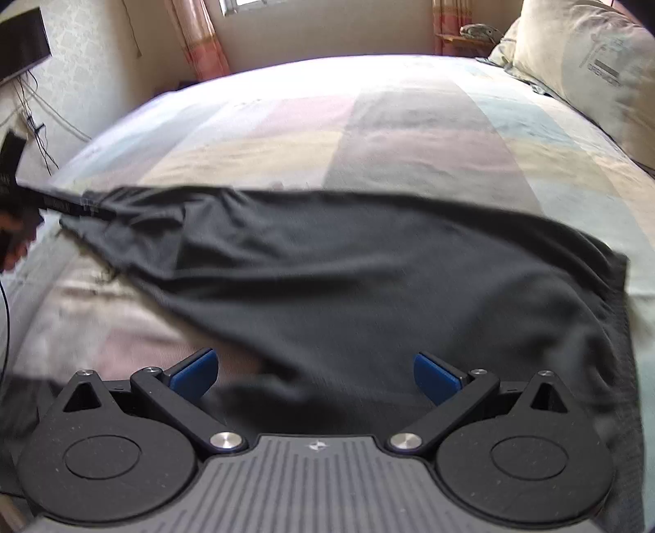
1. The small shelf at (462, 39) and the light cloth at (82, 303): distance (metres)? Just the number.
1.804
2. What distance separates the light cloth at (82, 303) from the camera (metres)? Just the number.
0.272
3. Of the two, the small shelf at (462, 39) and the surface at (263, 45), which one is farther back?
surface at (263, 45)
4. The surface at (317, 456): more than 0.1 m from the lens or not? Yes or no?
no
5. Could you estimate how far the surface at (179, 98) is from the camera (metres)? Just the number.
1.023
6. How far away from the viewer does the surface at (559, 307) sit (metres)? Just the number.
0.165
